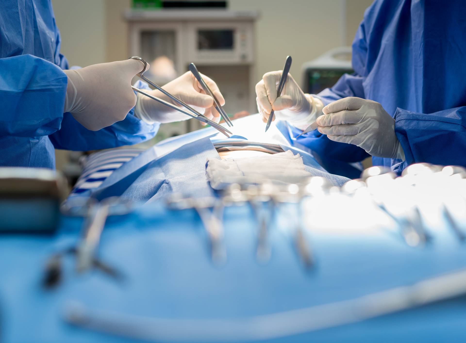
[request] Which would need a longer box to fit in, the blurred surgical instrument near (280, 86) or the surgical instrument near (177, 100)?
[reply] the surgical instrument
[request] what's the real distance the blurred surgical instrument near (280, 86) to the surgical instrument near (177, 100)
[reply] 17.8 centimeters
